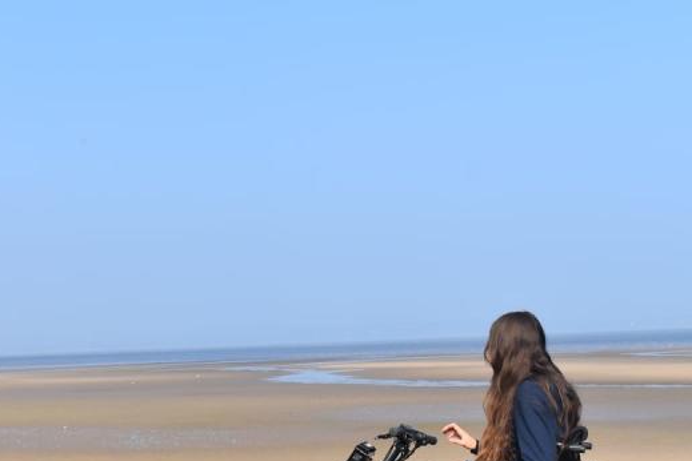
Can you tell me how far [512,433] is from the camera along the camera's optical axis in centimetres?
619

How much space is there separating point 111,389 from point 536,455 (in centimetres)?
4908

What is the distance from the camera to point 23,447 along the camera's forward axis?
87.5ft

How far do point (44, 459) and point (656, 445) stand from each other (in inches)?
509

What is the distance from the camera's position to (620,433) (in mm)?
26425

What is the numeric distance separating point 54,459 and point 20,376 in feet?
179

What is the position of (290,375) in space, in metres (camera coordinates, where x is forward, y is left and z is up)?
(64.12, 3.15, -8.14)

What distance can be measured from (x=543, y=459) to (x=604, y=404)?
30.6 metres

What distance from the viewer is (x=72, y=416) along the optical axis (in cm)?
3607

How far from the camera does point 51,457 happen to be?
24295 millimetres

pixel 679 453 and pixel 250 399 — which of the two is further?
pixel 250 399

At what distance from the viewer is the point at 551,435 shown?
6086 mm

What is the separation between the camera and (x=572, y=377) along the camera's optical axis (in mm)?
53334

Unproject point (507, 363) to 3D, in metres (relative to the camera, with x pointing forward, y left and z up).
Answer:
(6.21, -0.87, -0.72)

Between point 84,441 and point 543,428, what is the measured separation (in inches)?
905

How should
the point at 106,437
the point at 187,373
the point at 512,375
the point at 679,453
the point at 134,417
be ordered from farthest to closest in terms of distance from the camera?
the point at 187,373, the point at 134,417, the point at 106,437, the point at 679,453, the point at 512,375

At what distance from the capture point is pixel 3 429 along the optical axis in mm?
31598

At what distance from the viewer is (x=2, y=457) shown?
24456mm

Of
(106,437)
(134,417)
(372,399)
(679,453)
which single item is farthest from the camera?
(372,399)

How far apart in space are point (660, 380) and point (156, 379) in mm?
28619

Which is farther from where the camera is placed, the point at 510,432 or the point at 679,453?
the point at 679,453

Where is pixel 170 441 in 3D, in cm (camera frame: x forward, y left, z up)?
(2703, 420, -505)

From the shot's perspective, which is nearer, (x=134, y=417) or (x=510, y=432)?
(x=510, y=432)
